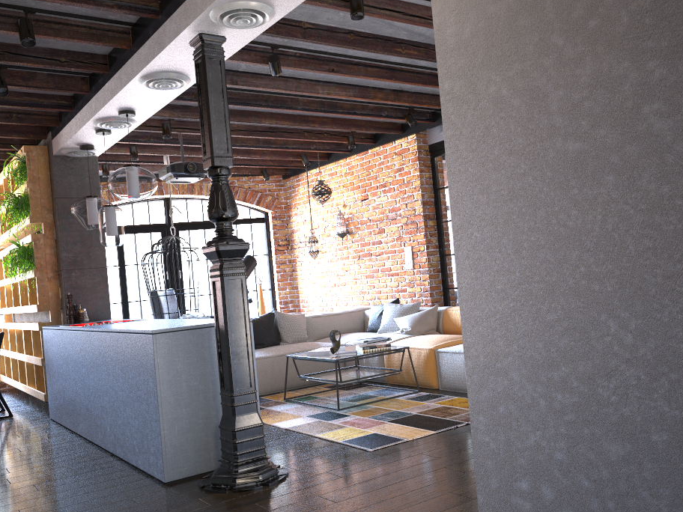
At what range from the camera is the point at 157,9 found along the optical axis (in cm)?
380

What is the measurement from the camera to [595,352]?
1.61 m

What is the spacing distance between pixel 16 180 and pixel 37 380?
6.40 ft

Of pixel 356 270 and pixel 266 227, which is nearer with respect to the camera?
pixel 356 270

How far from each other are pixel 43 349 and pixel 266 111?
3076 millimetres

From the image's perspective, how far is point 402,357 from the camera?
5568 mm

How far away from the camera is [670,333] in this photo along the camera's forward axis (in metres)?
1.46

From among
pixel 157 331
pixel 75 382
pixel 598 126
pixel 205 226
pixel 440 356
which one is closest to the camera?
pixel 598 126

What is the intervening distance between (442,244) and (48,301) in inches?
162

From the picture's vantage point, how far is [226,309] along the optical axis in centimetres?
350

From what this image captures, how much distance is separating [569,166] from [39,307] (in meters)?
5.67

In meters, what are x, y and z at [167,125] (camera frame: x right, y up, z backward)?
(-1.66, 1.24, -6.37)

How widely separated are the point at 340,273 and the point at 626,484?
7.27m

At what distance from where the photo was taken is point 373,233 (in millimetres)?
8166

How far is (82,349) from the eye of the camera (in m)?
4.85

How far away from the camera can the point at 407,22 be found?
4238mm

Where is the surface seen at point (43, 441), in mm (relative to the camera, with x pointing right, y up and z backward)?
(-2266, -1412, -5044)

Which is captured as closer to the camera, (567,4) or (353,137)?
(567,4)

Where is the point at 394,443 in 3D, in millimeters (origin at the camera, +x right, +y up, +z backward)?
(319, -1134, -3990)

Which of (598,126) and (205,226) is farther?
(205,226)

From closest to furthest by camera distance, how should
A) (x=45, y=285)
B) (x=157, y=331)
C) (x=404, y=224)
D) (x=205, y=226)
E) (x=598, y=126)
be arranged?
(x=598, y=126), (x=157, y=331), (x=45, y=285), (x=404, y=224), (x=205, y=226)

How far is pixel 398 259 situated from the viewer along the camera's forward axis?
7812 millimetres

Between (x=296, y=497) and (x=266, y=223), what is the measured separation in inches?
277
